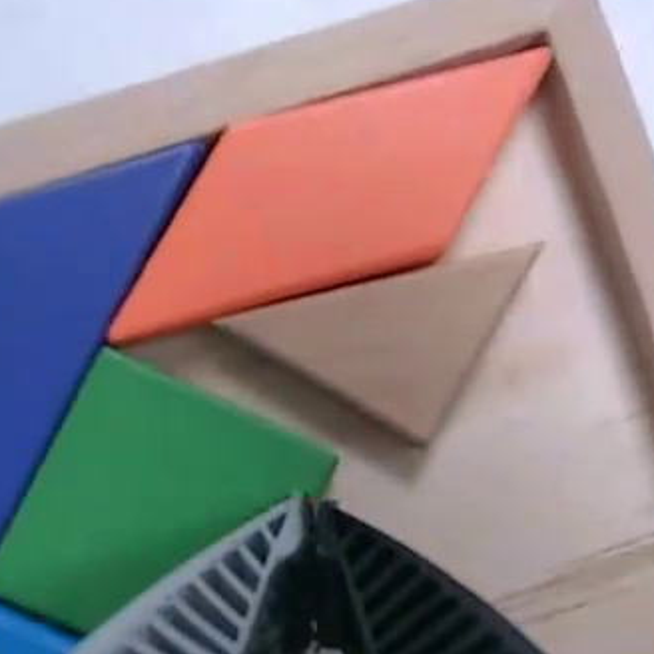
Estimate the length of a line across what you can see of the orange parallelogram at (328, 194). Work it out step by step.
Real span ≈ 2.8 cm
Opposite edges: (306, 106), (351, 284)
Apparent span = √((351 − 306)² + (284 − 106)²) = 184 px
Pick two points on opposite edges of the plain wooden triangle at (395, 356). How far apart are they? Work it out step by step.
Real span ≈ 2.6 cm
Opposite edges: (376, 279), (417, 445)
Apparent span = √((417 − 376)² + (445 − 279)²) = 171 px
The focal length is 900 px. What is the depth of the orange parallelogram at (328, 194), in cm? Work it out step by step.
Depth = focal length × real span ÷ apparent span = 900 × 2.8 ÷ 184 = 13.7 cm
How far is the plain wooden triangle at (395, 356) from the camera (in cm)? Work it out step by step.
Depth = focal length × real span ÷ apparent span = 900 × 2.6 ÷ 171 = 13.7 cm
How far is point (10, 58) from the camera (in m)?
0.14
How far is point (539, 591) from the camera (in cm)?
13.8
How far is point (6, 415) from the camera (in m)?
0.13
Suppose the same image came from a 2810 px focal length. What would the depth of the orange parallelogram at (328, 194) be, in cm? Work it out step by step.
Depth = focal length × real span ÷ apparent span = 2810 × 2.8 ÷ 184 = 42.8 cm
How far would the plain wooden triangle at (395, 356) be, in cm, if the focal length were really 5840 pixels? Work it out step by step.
Depth = focal length × real span ÷ apparent span = 5840 × 2.6 ÷ 171 = 88.8 cm
